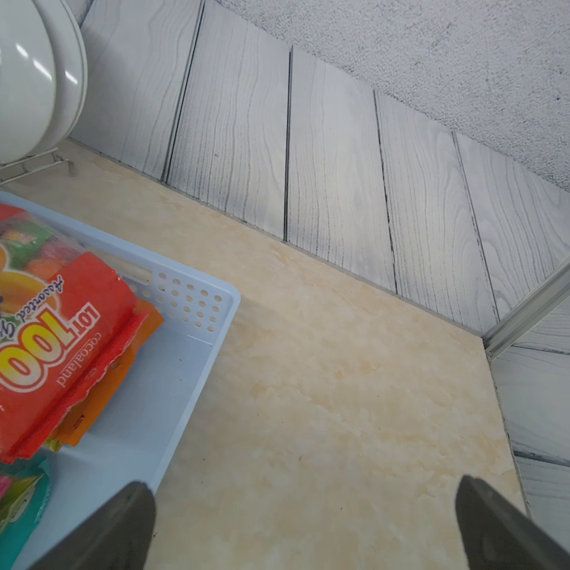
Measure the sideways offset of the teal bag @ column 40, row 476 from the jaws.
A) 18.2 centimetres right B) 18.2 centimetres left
B
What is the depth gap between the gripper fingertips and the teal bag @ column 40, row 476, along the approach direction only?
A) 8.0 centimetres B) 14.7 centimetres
A
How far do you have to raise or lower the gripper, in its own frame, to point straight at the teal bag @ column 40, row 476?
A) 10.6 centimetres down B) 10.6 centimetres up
A
